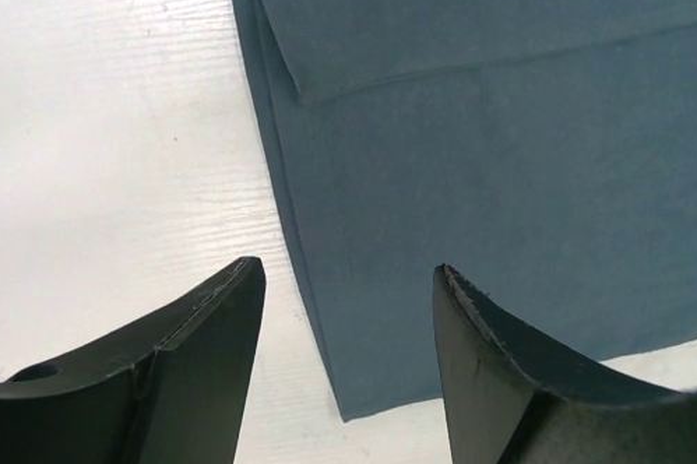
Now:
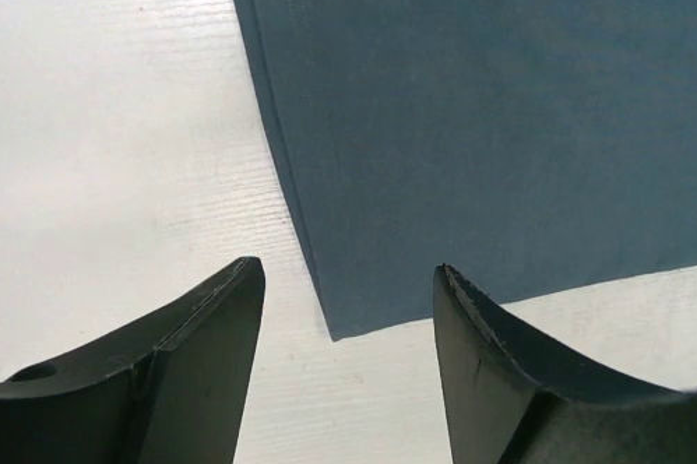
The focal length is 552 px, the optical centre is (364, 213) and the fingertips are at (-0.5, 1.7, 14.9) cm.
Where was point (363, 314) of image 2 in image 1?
[371, 397]
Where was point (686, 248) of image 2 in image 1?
[658, 333]
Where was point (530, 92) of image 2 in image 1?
[521, 206]
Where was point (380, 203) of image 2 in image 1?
[388, 302]
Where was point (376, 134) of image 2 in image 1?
[385, 244]
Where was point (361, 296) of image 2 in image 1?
[369, 383]
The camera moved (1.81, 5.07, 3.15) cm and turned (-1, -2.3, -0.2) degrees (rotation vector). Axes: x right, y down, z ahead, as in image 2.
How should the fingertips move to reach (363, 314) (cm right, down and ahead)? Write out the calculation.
Match in image 1: (371, 397)
Lens distortion: small
Corrected for the turn = (371, 397) rotated by (1, 2.3, 0.2) degrees = (392, 387)
Disparity in y = 387 - 314 = 73 px
Pixels from centre = 387 - 213 = 174 px
Depth = (focal length * move down - pixels from centre * move ahead) / disparity = (552 * 5.07 - 174 * 3.15) / 73 = (2798.64 - 548.1) / 73 = 2250.54 / 73 = 30.8 cm
Right of the camera = (x - centre x) * depth / focal length = (363 - 364) * 30.8 / 552 = -0.1 cm
Down from the camera = (y - centre y) * depth / focal length = (314 - 213) * 30.8 / 552 = 5.6 cm
From the fingertips = (right, down, depth) - fingertips = (-0.1, 5.6, 30.8) - (-0.5, 1.7, 14.9) = (0.4, 3.9, 15.9) cm
Is that point where the fingertips would close? no
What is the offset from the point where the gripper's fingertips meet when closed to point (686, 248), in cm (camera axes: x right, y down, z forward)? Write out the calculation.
Match in image 1: (658, 333)
Lens distortion: small
Corrected for the turn = (658, 333) rotated by (1, 2.3, 0.2) degrees = (686, 327)
Disparity in y = 327 - 248 = 79 px
Pixels from centre = 327 - 213 = 114 px
Depth = (focal length * move down - pixels from centre * move ahead) / disparity = (552 * 5.07 - 114 * 3.15) / 79 = (2798.64 - 359.1) / 79 = 2439.54 / 79 = 30.9 cm
Right of the camera ~ 18.3 cm
Down from the camera ~ 2.0 cm
From the fingertips = (right, down, depth) - fingertips = (18.3, 2.0, 30.9) - (-0.5, 1.7, 14.9) = (18.8, 0.3, 16.0) cm
Is that point where the fingertips would close? no
